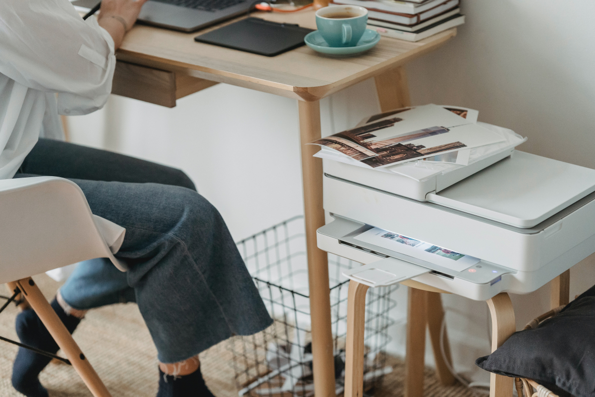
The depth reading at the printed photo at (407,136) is 173cm.
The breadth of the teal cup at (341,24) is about 10cm.
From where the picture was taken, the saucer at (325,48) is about 181cm away.
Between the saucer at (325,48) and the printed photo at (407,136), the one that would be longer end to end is the printed photo.
